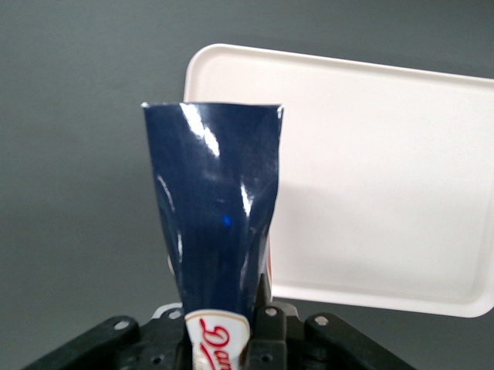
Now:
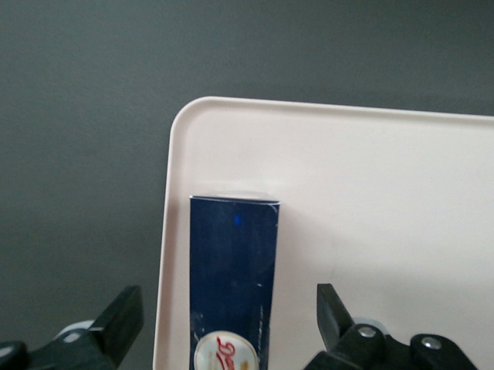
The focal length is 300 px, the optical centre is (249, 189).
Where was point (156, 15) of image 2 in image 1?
out of view
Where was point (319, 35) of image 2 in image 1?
out of view
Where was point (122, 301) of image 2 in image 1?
on the gripper
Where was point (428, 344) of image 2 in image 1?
on the gripper
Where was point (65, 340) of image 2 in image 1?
on the gripper
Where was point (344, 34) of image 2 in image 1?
out of view
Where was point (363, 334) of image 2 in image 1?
on the gripper
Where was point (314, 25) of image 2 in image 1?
out of view
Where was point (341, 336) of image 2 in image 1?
on the gripper
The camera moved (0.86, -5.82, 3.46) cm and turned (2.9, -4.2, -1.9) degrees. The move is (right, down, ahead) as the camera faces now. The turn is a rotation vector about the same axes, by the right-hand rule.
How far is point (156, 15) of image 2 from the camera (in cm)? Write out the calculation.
In image 1: out of view, so can't triangulate
Depth ≈ 25.4 cm
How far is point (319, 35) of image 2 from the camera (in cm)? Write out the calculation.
In image 1: out of view, so can't triangulate
Depth ≈ 24.9 cm
